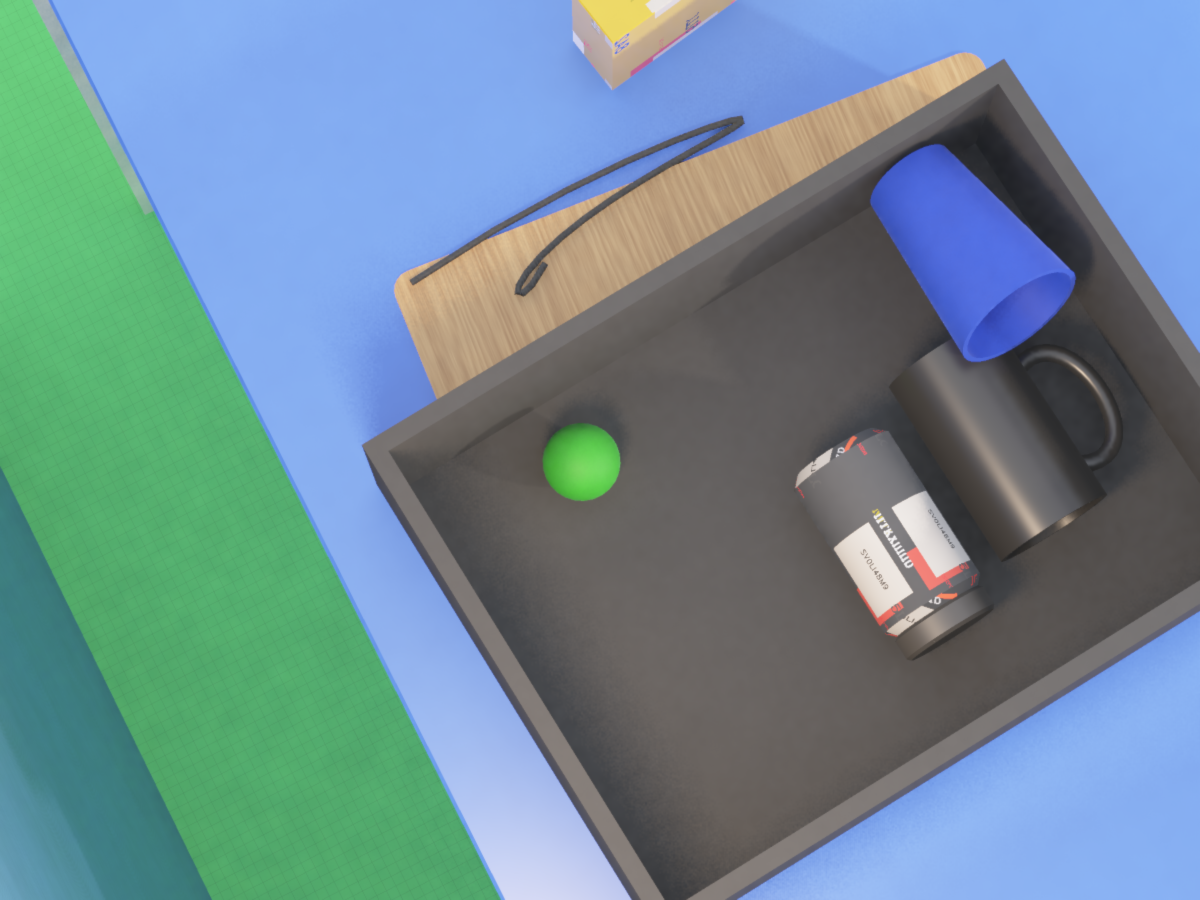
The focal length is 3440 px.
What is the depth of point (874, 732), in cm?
188.7
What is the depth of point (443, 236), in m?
1.944
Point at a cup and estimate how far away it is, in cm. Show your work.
Pixel: (970, 253)
Edges: (882, 177), (1036, 331)
Span in the image = sqrt((1036 - 882)^2 + (331 - 177)^2) = 218 px
Real span ≈ 11.9 cm
Distance = focal length * real span / span in the image = 3440 * 11.9 / 218 = 187.8 cm
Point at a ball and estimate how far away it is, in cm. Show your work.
Pixel: (581, 461)
Edges: (581, 423), (581, 500)
Span in the image = 500 - 423 = 77 px
Real span ≈ 4.2 cm
Distance = focal length * real span / span in the image = 3440 * 4.2 / 77 = 187.6 cm
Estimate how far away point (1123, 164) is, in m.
1.950
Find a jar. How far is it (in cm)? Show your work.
Pixel: (893, 542)
Edges: (833, 447), (953, 637)
Span in the image = sqrt((953 - 833)^2 + (637 - 447)^2) = 225 px
Real span ≈ 12.1 cm
Distance = focal length * real span / span in the image = 3440 * 12.1 / 225 = 185.0 cm
